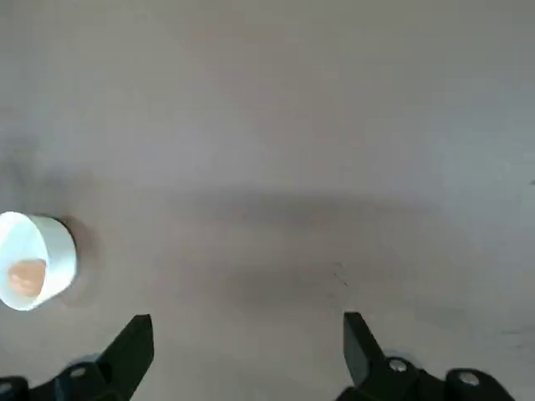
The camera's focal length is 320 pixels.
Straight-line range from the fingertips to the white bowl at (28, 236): 40 cm.
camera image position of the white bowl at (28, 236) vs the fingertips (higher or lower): Higher.
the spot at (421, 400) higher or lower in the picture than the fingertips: Lower.
